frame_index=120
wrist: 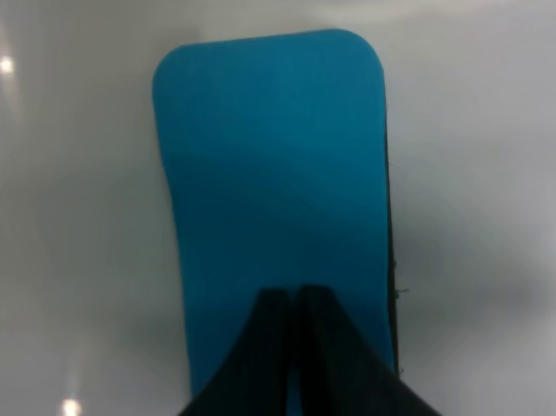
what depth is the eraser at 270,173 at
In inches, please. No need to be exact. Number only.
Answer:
5
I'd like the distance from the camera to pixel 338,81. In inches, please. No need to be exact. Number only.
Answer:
5
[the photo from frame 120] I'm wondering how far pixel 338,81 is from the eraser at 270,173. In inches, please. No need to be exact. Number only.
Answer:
1
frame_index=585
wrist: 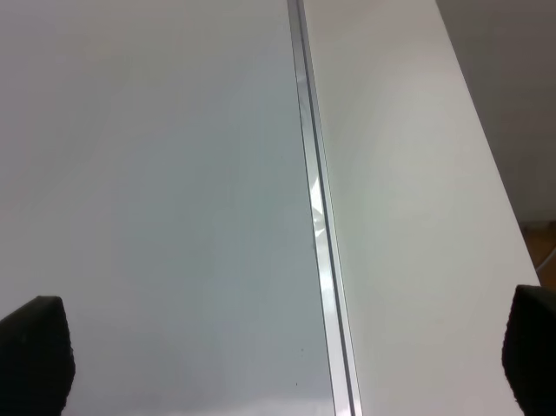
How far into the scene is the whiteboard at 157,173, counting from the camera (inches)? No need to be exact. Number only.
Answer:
18
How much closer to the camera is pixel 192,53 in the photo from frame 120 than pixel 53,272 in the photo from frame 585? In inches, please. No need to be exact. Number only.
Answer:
11
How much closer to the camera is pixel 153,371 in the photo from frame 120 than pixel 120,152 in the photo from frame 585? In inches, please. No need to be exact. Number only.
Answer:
13
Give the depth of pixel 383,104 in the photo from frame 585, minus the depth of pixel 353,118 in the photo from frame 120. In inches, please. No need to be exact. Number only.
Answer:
16
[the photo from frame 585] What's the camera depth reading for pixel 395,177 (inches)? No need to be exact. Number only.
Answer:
18
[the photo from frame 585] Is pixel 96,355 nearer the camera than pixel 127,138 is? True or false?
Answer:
True.
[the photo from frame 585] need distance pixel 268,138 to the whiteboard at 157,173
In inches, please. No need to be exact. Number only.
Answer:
4
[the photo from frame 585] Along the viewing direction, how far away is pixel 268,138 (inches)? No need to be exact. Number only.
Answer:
19
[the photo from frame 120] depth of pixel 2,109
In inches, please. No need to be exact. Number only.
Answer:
5
